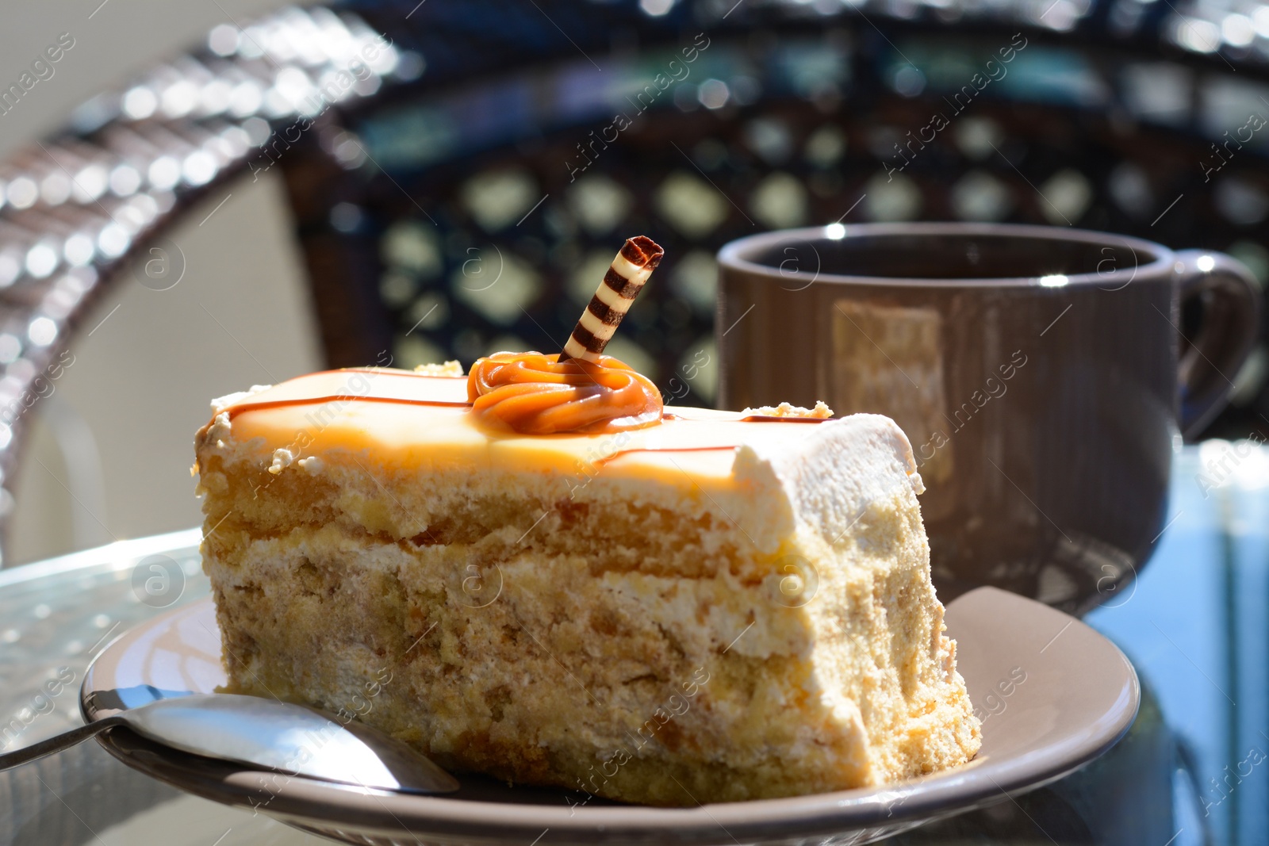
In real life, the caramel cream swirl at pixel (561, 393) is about 0.028 metres long.
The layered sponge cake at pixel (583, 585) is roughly 0.059 metres across.
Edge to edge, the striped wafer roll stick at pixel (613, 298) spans 0.005 metres.
